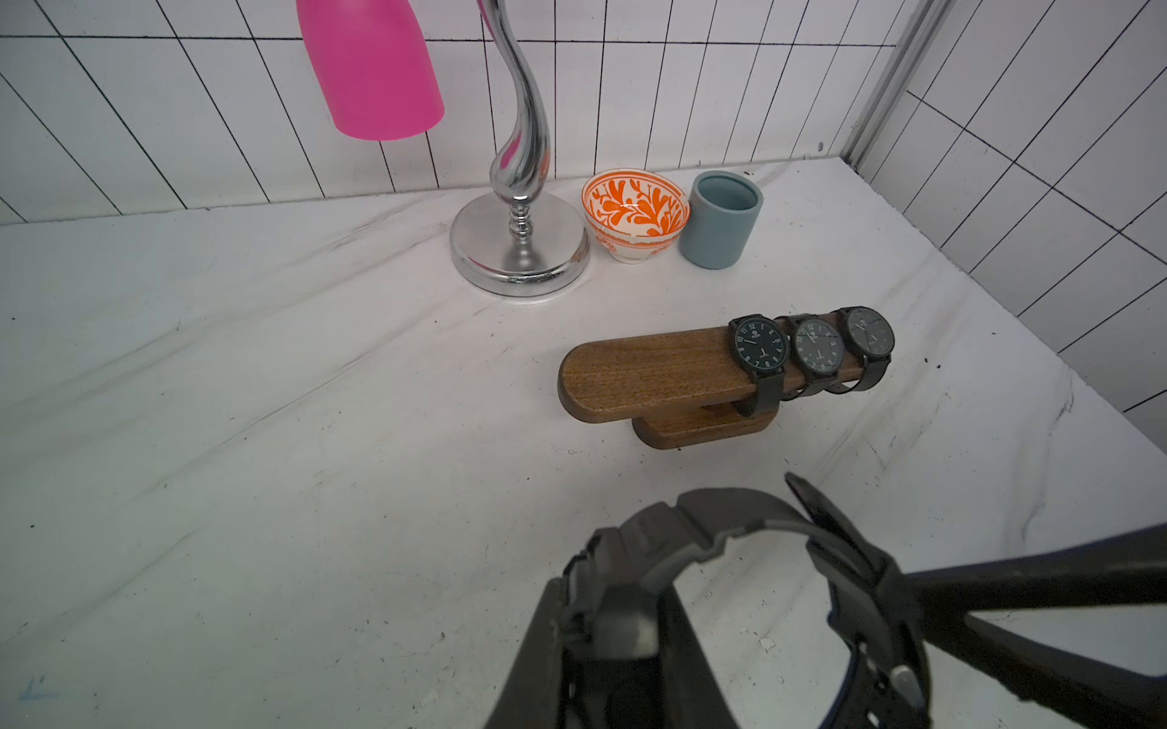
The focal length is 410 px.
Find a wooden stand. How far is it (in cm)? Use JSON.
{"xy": [657, 372], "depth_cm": 26.6}
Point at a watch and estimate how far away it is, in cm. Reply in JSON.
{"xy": [727, 523], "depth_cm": 8.0}
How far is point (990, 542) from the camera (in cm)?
31.6
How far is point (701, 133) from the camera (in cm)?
59.1
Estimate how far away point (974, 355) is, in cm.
43.1
